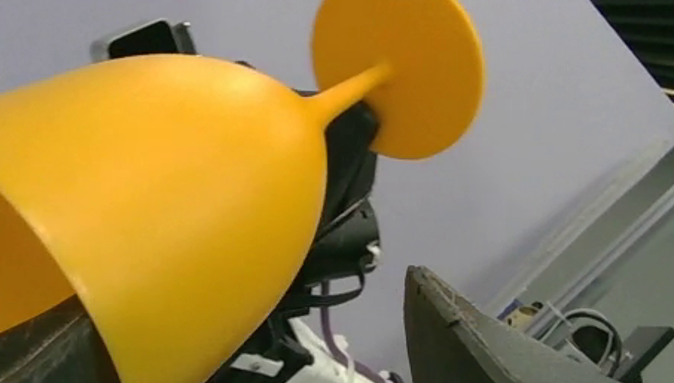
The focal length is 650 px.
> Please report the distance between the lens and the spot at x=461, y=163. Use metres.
About 0.901 metres.
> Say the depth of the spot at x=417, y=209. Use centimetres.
I'd estimate 90.7 centimetres.
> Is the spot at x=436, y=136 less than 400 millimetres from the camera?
Yes
